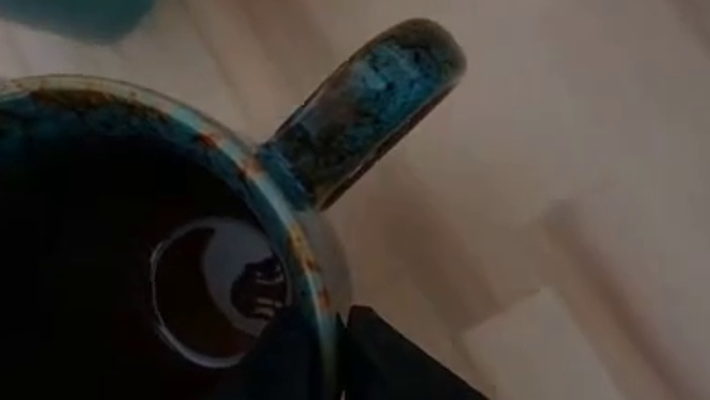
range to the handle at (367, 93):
10 cm
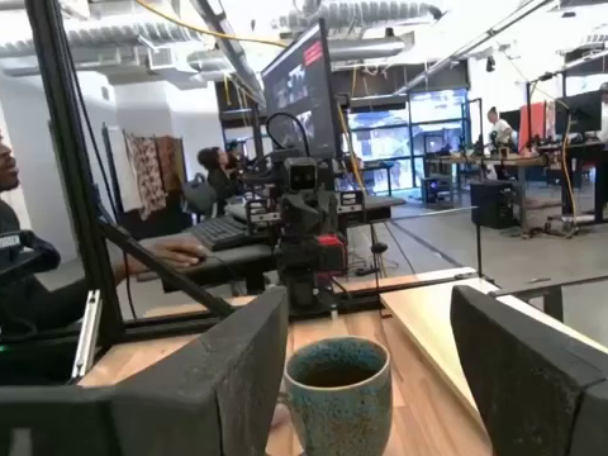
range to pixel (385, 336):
67 cm
